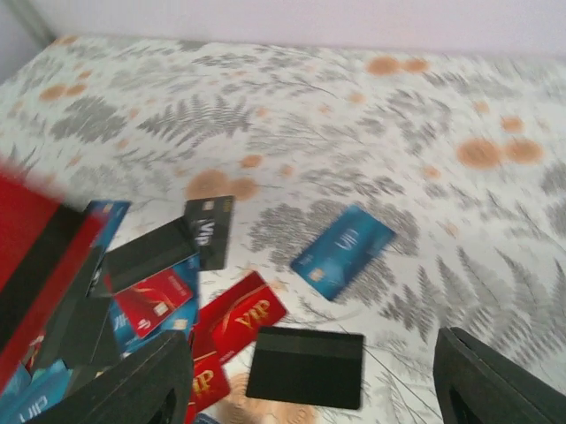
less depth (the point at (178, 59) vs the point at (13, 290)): the point at (13, 290)
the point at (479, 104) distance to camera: 39.3 centimeters
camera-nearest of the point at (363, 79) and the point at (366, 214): the point at (366, 214)
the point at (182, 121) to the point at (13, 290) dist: 38.3 centimeters
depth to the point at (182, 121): 49.0 centimeters
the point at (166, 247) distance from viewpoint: 37.5 centimeters
